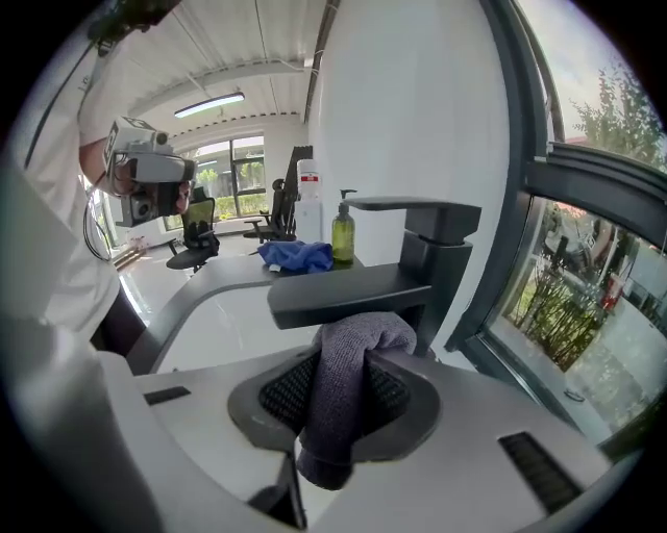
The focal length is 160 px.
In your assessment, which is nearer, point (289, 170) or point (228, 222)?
point (289, 170)

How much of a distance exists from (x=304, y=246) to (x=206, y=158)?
5142mm

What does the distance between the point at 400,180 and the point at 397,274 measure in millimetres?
358

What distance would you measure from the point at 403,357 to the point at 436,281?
0.058 metres

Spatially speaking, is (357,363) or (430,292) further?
(430,292)

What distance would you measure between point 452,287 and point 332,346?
10.3cm

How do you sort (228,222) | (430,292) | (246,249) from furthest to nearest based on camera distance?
(228,222), (246,249), (430,292)

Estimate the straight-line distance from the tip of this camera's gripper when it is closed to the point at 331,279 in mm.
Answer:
46

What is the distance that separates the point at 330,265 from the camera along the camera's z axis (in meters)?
0.399

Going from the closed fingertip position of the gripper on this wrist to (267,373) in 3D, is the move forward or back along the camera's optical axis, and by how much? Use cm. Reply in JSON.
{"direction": "back", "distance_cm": 4.4}

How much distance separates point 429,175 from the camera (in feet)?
0.865

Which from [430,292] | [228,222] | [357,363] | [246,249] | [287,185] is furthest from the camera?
[228,222]

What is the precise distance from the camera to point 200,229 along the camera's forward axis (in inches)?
59.69

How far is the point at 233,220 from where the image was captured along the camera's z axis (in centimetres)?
367.8

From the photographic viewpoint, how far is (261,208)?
387.0 centimetres

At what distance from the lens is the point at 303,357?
82mm

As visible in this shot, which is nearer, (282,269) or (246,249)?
(282,269)

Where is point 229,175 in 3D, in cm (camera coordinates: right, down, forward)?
(-285.1, -248.7, 336.8)

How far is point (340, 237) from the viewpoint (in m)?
0.393

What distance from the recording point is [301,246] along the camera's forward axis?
1.346 feet

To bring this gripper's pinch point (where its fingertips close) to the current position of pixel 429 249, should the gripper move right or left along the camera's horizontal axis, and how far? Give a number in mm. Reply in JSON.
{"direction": "right", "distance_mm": 68}

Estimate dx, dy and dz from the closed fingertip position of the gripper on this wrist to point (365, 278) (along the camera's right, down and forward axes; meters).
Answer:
(0.028, -0.046, 0.008)

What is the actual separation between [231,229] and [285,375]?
467.3cm

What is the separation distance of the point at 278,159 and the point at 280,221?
210.5 centimetres

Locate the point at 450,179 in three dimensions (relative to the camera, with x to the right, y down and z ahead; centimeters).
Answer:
(20.3, -15.9, 22.2)

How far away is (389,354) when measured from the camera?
0.082m

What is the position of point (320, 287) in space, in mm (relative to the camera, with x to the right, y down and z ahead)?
(-11, 13, 105)
